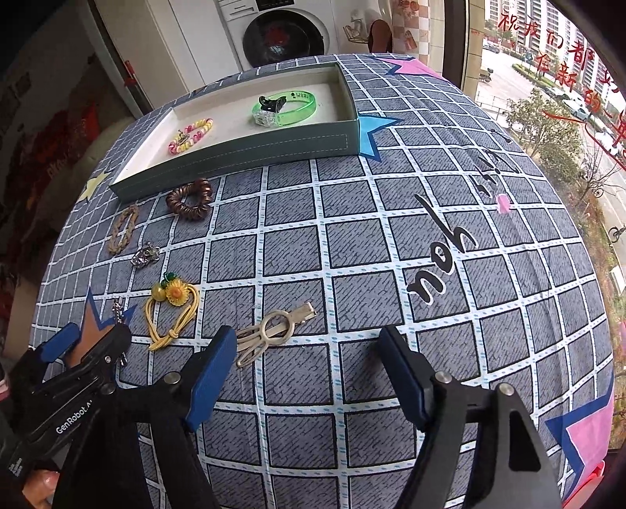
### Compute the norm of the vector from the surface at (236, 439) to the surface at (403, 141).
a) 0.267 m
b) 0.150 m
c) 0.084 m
a)

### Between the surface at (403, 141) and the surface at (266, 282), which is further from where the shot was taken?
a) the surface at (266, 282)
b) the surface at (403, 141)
b)

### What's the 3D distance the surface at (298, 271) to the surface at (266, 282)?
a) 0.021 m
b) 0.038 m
a)

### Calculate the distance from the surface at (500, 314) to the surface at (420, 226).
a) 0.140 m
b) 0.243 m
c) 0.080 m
c)

